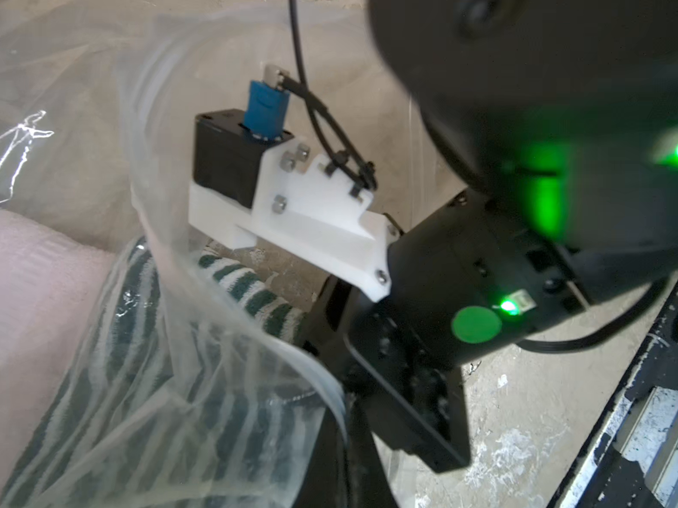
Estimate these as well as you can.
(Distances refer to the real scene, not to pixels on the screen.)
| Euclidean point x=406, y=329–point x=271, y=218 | 2.5 inches |
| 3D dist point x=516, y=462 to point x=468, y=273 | 8.1 inches |
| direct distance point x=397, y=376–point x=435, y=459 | 1.2 inches |
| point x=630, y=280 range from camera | 3.1 inches |
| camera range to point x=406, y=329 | 4.3 inches |
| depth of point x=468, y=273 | 3.7 inches |
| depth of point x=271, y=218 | 4.2 inches |
